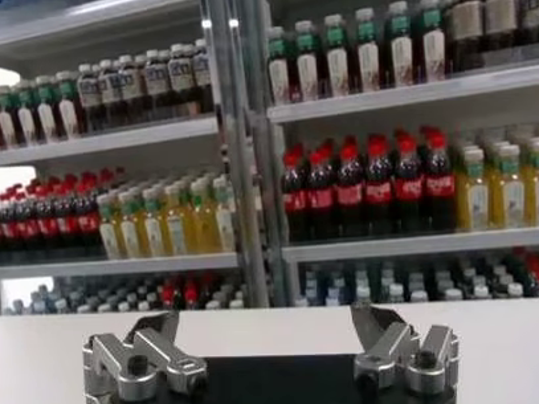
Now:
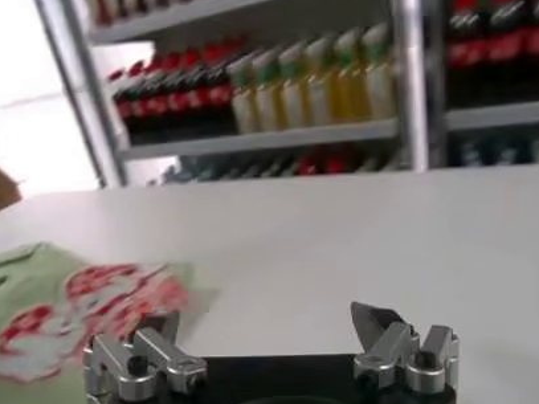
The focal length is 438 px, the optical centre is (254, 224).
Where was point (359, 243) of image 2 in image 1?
hidden
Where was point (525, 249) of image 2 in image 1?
hidden
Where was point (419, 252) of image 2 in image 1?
hidden
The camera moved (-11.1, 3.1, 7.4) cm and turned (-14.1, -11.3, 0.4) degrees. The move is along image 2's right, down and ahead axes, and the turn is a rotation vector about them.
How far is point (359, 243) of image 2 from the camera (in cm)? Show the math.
In image 1: hidden, so can't triangulate
Depth by eye ≈ 49.2 cm
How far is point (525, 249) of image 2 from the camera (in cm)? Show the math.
In image 1: hidden, so can't triangulate
Depth by eye ≈ 41.6 cm
